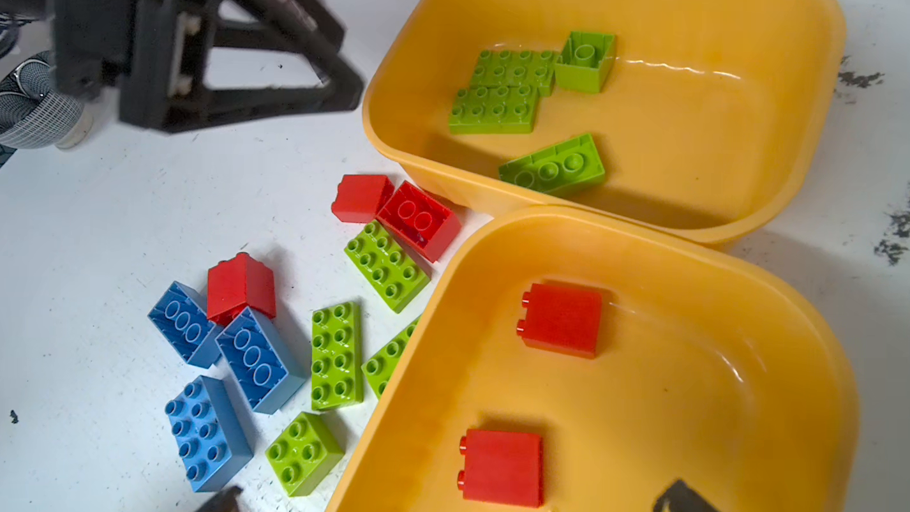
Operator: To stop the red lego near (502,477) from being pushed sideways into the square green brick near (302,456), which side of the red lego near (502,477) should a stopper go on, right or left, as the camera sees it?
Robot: Left
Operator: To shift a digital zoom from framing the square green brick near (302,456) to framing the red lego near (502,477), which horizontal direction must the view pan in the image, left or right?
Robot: Right
